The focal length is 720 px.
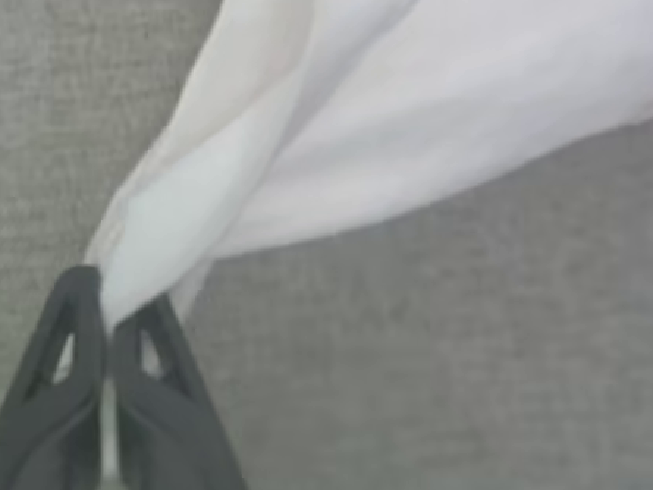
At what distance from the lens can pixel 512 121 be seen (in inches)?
5.60

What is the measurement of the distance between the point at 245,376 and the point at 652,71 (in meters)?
0.10

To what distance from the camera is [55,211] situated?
0.12 m

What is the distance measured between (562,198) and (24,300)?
0.10m

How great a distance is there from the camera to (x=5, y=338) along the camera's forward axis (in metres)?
0.12

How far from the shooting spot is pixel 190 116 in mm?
128

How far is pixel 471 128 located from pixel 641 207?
0.133 ft

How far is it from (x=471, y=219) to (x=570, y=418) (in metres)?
0.04

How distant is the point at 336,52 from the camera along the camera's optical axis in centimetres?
12.7

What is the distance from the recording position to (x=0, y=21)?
0.401 ft

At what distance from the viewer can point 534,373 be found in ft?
0.48

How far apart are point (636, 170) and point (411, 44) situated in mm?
53

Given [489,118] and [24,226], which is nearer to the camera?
[24,226]

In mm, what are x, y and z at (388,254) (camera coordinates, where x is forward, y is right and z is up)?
(140, 11, -2)

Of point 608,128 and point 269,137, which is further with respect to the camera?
point 608,128

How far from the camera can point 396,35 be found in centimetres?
13.6

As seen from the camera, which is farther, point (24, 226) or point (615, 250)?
point (615, 250)

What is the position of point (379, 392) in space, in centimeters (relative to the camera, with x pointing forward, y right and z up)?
(13.8, 0.9, -2.7)

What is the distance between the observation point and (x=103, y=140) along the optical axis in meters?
0.12

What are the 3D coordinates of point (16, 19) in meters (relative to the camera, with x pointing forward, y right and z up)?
(0.123, -0.056, 0.042)
